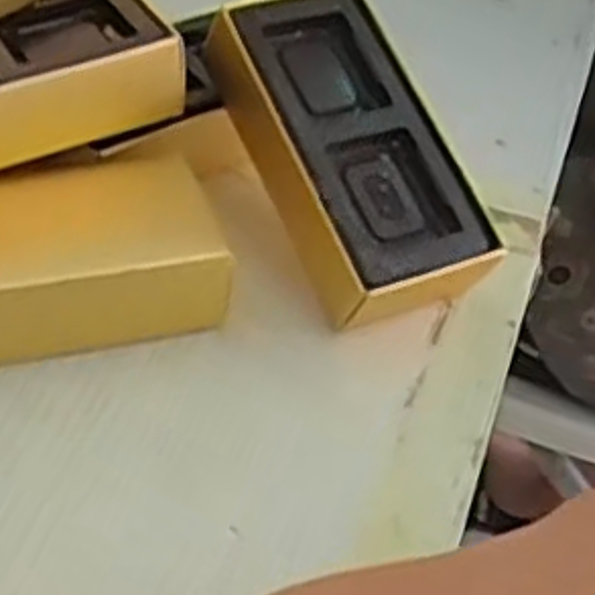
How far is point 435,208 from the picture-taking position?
38.6cm

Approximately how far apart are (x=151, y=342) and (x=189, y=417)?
0.03 meters

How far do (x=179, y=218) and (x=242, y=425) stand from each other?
0.234 feet

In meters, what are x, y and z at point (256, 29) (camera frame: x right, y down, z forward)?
(-0.014, -0.091, 0.391)

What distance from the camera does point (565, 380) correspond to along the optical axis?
0.79 metres

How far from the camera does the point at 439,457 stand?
35.2 centimetres

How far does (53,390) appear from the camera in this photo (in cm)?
34.6

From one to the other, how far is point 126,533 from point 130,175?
4.81 inches

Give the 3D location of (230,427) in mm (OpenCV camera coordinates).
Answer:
(-20, 38, 347)

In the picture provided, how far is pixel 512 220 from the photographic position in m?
0.44

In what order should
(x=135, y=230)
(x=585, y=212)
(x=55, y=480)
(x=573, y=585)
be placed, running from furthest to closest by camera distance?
(x=585, y=212)
(x=135, y=230)
(x=55, y=480)
(x=573, y=585)

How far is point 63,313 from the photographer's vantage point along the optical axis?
1.141 ft

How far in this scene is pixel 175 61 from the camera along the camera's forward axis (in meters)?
0.38

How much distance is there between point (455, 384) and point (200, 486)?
92 millimetres

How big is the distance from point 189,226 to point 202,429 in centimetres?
6.7

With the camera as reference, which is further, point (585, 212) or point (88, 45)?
point (585, 212)

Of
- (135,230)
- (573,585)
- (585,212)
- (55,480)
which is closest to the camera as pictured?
(573,585)

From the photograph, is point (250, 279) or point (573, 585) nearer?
point (573, 585)

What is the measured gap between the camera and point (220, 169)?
0.43 meters

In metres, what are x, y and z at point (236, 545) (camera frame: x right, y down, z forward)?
(-0.017, 0.067, 0.321)

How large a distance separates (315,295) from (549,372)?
43.9 cm

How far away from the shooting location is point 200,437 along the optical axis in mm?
344

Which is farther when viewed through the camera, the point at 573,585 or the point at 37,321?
the point at 37,321
